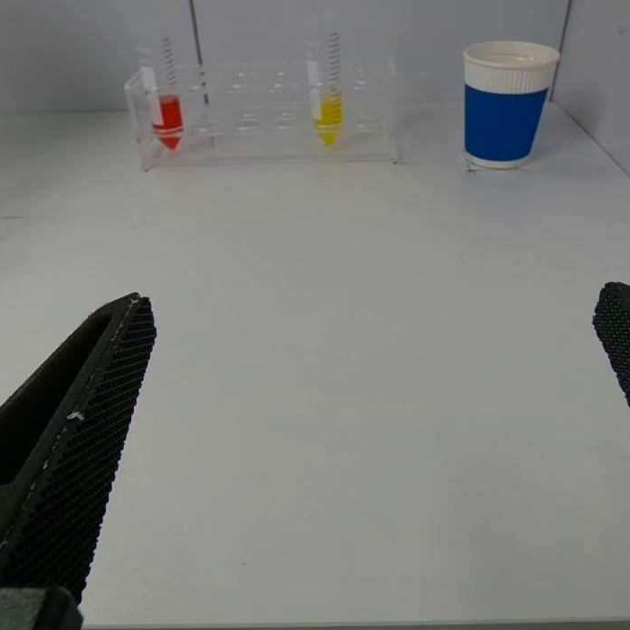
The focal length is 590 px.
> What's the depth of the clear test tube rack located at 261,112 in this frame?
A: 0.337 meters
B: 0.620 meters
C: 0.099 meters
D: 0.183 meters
B: 0.620 meters
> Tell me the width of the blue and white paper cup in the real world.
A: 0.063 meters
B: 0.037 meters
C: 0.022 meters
A: 0.063 meters
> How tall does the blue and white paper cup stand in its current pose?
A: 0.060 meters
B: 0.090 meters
B: 0.090 meters
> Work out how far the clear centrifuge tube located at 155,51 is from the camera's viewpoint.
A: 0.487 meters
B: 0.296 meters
A: 0.487 meters
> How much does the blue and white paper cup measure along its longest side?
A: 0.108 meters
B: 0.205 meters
A: 0.108 meters
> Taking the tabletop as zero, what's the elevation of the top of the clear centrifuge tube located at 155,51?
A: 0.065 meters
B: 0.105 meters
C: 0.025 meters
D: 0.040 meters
B: 0.105 meters
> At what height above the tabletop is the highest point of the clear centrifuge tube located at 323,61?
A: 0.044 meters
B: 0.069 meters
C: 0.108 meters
C: 0.108 meters
